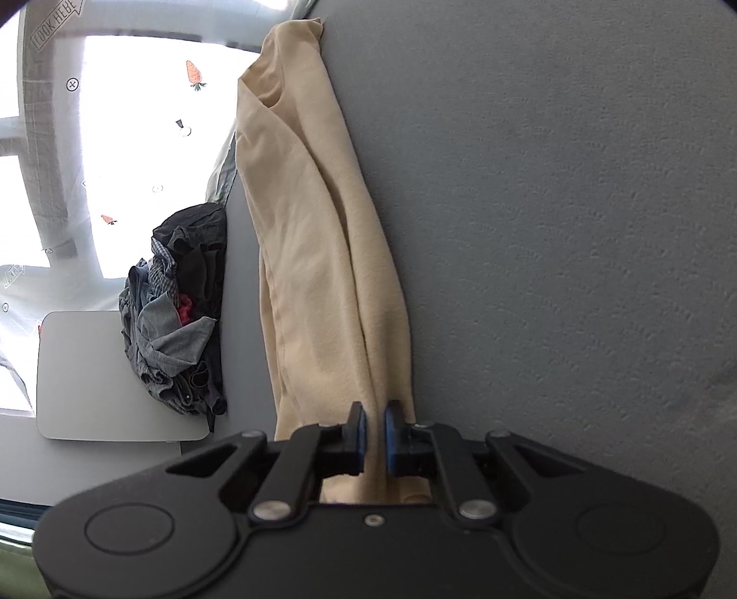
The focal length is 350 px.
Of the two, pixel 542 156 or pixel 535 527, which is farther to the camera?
pixel 542 156

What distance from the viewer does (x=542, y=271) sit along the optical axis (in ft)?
0.356

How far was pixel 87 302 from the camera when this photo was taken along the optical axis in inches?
32.19

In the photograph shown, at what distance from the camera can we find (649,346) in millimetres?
74

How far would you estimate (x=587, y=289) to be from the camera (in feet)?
0.307

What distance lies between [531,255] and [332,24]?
360 mm

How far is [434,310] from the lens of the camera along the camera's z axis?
0.154 metres

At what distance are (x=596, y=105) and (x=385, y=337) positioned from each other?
0.122 metres

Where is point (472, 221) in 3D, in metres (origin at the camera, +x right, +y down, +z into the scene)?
(0.042, -0.032, 0.137)

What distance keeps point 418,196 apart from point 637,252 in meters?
0.109

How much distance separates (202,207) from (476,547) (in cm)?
85.7

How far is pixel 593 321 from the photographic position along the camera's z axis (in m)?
0.091

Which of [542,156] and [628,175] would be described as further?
[542,156]

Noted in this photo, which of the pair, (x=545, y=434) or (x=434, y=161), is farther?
(x=434, y=161)

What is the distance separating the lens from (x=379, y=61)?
21.2 centimetres

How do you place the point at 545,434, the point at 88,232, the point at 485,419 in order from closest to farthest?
the point at 545,434 < the point at 485,419 < the point at 88,232

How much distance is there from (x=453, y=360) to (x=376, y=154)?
0.426ft

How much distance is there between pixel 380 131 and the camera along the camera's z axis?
0.201 m

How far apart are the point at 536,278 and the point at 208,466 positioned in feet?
0.373

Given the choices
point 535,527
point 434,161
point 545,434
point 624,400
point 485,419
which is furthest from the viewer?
point 434,161

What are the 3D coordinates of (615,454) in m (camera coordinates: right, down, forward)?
(0.074, 0.045, 0.078)

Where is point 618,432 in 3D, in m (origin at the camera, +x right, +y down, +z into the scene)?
(0.074, 0.038, 0.078)

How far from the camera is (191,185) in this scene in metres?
0.731
